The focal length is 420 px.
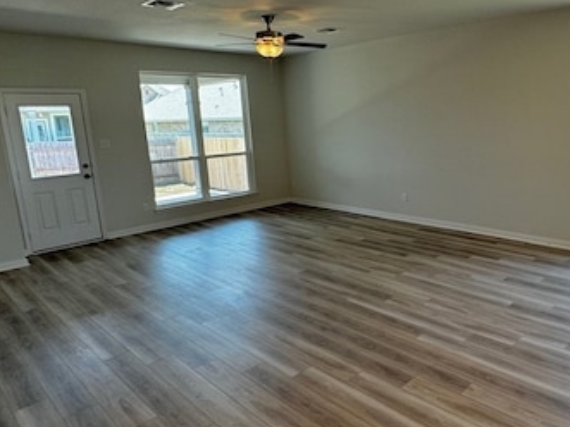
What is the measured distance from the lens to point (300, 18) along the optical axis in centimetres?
464

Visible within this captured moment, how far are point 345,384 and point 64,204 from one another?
16.3ft

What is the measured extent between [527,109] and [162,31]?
4.48 meters

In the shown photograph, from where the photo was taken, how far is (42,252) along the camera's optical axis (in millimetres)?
6150

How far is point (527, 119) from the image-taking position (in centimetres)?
445

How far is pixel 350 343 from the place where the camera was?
3.00 metres

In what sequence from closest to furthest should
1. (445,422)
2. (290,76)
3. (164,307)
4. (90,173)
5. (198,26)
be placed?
(445,422), (164,307), (198,26), (90,173), (290,76)

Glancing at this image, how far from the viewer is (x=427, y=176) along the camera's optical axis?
5.74 m

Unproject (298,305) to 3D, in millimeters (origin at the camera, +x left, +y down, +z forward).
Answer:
(-176, 786, 3710)

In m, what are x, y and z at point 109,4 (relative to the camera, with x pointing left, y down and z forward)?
(1.49, -1.90, 4.22)

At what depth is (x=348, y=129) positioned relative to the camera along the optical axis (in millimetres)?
6822

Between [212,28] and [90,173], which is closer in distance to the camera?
[212,28]

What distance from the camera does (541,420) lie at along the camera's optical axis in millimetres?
1968

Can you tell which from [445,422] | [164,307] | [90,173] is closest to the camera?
[445,422]

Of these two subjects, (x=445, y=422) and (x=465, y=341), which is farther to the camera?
(x=465, y=341)

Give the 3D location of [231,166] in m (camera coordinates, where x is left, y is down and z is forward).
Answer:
(0.79, -0.84, 7.75)

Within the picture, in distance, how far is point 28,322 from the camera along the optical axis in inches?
158

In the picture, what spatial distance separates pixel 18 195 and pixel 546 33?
256 inches

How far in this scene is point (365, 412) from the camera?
7.49ft

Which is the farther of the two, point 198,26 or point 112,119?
point 112,119

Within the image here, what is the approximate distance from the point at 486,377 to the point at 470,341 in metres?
0.43

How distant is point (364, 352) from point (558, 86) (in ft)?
12.0

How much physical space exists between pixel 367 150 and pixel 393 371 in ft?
14.8
